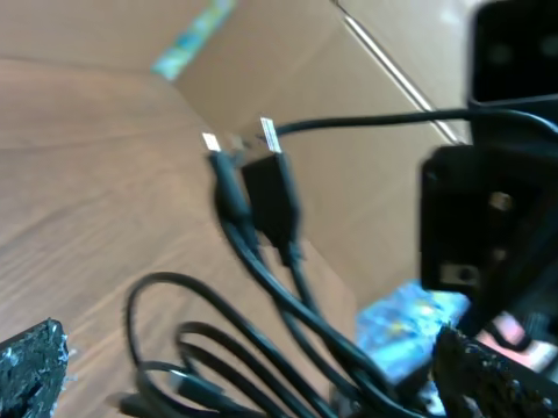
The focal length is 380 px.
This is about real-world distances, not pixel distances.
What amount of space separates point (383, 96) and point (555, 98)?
775 mm

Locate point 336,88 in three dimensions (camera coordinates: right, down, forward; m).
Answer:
(0.135, -0.287, 0.910)

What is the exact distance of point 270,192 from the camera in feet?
0.41

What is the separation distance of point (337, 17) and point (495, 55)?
798 millimetres

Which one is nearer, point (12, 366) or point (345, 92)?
point (12, 366)

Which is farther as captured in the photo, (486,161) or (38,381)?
(486,161)

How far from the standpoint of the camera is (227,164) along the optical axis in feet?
0.41

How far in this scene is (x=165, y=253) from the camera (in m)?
0.54

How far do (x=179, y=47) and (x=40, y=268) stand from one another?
0.75m

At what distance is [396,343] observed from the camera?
107.3cm

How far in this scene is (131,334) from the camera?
0.41 m

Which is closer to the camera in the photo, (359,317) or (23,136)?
(23,136)

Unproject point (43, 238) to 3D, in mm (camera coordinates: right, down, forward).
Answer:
(-259, 33, 398)

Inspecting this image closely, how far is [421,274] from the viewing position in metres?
0.18

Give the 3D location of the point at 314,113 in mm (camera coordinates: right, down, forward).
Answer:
(85, -235, 935)

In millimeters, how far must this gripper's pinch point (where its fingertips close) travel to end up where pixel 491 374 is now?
52

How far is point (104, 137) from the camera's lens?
1.975ft

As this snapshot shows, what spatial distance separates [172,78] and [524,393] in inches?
41.33

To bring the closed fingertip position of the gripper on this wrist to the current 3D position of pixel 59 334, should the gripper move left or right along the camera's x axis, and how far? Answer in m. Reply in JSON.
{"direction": "left", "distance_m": 0.047}

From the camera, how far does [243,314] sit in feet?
1.96

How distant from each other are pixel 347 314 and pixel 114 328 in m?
0.64

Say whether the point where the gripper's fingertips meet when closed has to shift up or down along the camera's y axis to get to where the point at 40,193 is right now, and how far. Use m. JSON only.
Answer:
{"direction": "up", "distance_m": 0.053}

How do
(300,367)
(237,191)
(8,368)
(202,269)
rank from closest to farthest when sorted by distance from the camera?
(8,368) < (237,191) < (202,269) < (300,367)

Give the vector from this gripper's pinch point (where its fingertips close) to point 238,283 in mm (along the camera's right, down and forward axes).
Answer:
(-62, 94, 547)

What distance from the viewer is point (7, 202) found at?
0.39 meters

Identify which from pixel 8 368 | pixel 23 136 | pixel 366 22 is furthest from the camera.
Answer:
pixel 366 22

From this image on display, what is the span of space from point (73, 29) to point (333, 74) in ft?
1.82
